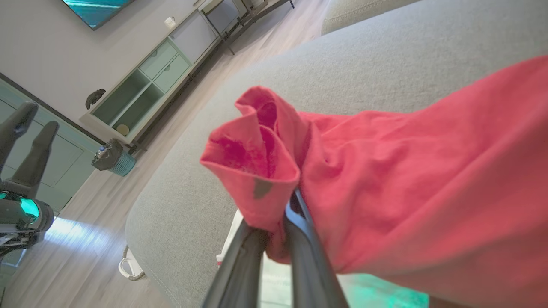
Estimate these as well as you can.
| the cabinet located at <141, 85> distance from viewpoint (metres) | 1.8 |
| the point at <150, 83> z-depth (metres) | 1.8 |
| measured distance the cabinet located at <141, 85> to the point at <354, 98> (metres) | 2.1 |
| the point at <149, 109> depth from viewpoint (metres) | 1.9 |
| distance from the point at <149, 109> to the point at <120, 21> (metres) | 0.9 |
